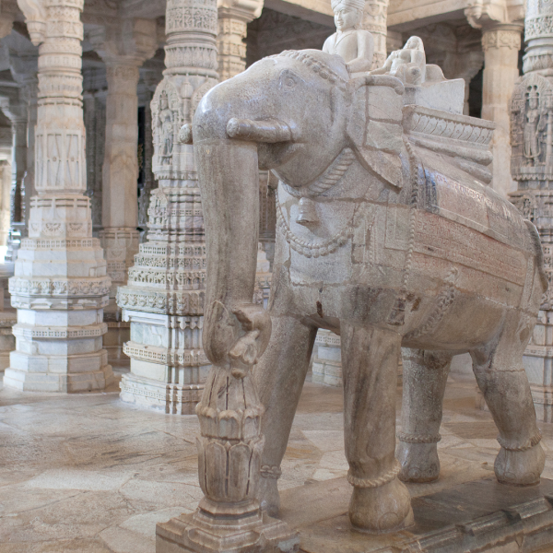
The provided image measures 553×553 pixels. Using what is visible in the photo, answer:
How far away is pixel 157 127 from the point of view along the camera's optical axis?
6.37 meters

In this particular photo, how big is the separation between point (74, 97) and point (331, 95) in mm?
5140

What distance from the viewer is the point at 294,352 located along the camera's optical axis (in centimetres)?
283

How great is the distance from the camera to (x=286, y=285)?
2.76 m

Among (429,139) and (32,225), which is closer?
(429,139)

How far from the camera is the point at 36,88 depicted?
12703 millimetres

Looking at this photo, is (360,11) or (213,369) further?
(360,11)

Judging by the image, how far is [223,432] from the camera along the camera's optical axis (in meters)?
2.35

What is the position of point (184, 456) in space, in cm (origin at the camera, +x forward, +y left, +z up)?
(491, 57, -113)

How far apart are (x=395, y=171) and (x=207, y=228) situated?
0.65m

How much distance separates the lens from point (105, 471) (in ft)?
15.1

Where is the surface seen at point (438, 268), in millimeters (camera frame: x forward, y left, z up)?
(2693, -557, 27)

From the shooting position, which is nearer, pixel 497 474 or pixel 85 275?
pixel 497 474

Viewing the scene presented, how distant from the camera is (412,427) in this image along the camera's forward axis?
3.42m

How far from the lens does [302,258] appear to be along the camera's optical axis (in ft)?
8.77

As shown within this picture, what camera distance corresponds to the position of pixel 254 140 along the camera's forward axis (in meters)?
2.33

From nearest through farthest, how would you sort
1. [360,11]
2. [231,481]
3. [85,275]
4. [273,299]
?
[231,481], [273,299], [360,11], [85,275]

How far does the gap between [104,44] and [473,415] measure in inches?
299

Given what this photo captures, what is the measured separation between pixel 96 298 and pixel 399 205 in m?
5.04

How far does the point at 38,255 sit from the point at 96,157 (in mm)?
8268

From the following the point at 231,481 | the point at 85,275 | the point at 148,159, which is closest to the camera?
the point at 231,481

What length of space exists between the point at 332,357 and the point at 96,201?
8112mm

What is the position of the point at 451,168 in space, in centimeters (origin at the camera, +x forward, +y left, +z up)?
(291, -65, 40)
